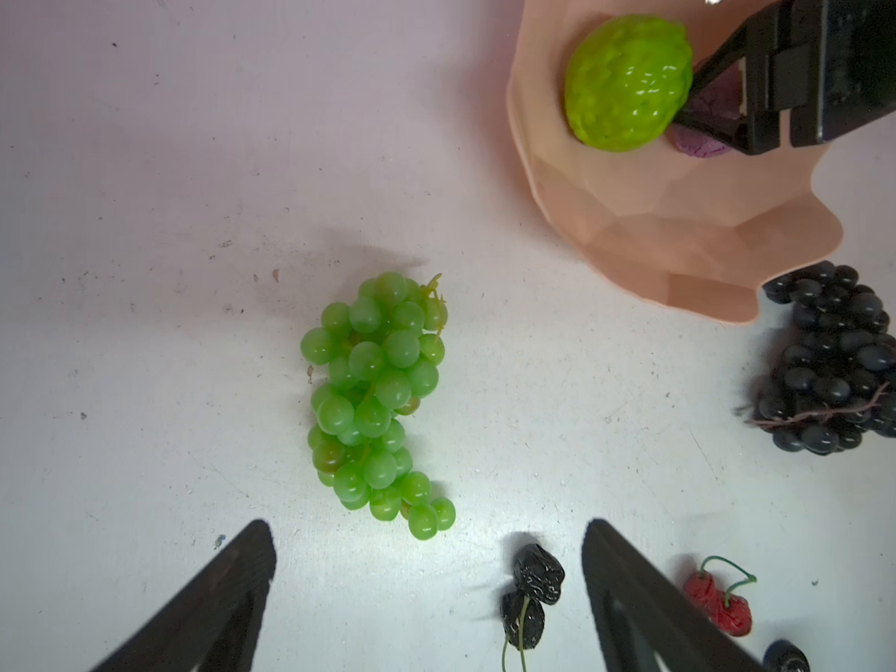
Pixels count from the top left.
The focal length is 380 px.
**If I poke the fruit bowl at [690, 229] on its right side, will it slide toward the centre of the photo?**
Yes

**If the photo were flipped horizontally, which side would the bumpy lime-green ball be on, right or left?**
Left

